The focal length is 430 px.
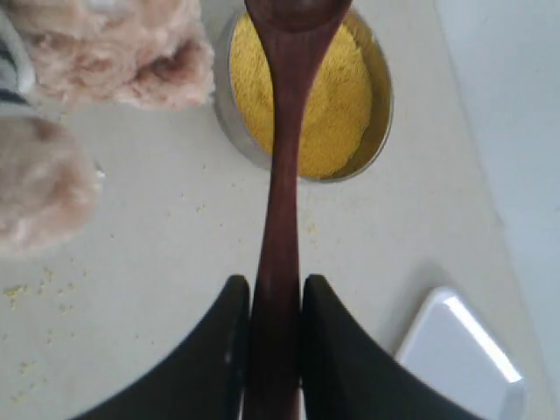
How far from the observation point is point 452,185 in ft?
1.520

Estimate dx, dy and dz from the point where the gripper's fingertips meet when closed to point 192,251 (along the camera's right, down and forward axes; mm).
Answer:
(-58, 10, 178)

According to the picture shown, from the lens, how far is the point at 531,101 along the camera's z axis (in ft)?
1.390

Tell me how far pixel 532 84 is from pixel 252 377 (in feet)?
1.420

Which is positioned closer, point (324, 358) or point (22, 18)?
point (324, 358)

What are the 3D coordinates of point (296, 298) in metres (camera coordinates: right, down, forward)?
(0.004, 0.025, 0.101)

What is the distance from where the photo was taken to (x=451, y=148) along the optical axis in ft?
1.542

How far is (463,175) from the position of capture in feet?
1.558

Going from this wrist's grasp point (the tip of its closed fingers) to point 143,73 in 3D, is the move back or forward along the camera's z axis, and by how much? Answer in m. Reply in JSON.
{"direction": "forward", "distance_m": 0.074}

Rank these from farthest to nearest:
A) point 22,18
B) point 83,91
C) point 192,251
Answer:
point 192,251 → point 83,91 → point 22,18

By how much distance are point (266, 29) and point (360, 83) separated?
230 millimetres

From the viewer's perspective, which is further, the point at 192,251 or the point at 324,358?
the point at 192,251

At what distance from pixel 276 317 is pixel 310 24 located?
7.7cm

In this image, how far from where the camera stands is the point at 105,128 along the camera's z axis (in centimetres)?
27.5

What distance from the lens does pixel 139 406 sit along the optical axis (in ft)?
0.200

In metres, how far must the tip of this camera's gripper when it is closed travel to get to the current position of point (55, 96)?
0.127

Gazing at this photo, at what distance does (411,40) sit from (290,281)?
0.417 meters

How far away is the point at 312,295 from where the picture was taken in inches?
4.04

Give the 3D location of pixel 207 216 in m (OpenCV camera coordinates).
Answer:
(-0.050, 0.018, 0.307)

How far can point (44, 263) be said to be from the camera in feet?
0.817

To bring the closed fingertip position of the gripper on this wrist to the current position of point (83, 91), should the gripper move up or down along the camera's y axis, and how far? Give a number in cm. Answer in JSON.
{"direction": "up", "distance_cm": 7.3}

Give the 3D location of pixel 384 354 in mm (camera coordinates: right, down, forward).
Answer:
(20, 30, 80)

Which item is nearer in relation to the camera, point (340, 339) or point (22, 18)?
point (340, 339)

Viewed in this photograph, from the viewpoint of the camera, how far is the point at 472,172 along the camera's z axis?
0.484m

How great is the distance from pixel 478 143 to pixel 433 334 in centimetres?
21.6

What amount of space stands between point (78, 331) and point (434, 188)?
347 mm

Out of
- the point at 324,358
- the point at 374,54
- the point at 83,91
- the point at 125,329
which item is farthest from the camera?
the point at 374,54
